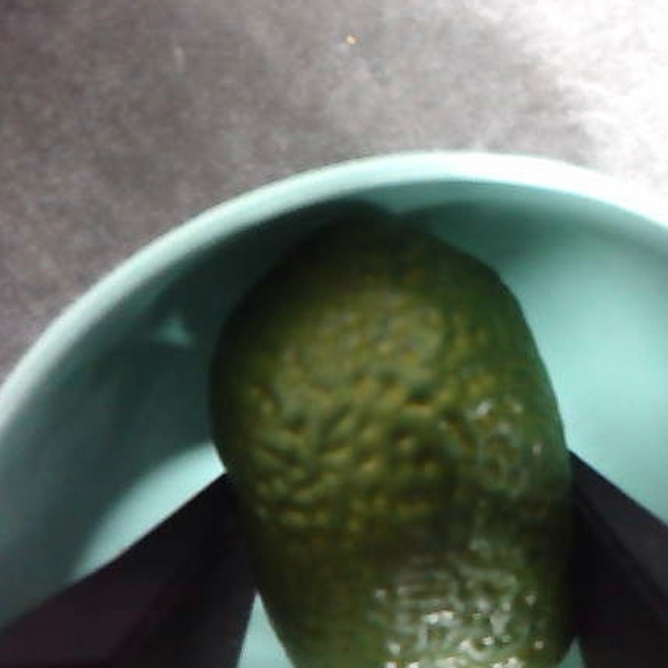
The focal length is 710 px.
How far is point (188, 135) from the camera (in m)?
0.126
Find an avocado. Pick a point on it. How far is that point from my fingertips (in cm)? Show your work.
Where the fingertips would meet: at (417, 468), depth ≈ 12.3 cm
Avocado: at (388, 430), depth ≈ 8.1 cm
Ahead = object depth − fingertip depth = 8.1 − 12.3 = -4.2 cm
Right of the fingertips ≈ -0.4 cm
Down from the fingertips ≈ -1.4 cm
Distance = √(ahead² + right² + down²) = √((-4.2)² + (-0.4)² + (-1.4)²) = 4.4 cm
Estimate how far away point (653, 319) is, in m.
0.128
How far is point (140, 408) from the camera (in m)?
0.105
